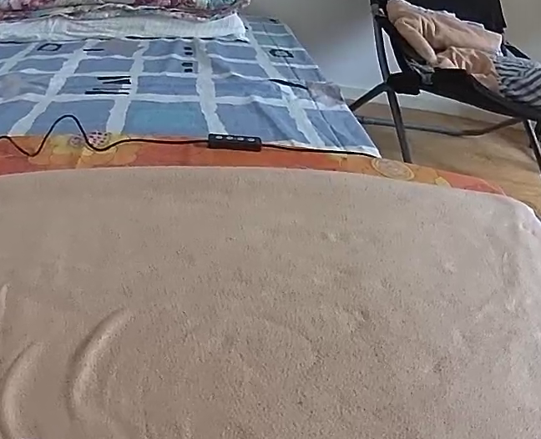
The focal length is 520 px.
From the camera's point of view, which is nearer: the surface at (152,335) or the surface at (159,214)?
The surface at (152,335).
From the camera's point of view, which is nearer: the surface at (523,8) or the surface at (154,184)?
The surface at (154,184).
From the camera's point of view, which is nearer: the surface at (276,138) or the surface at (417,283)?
The surface at (417,283).
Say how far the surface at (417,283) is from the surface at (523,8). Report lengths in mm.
1825 mm.
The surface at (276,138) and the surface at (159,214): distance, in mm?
313 mm.
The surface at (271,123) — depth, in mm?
798 mm.
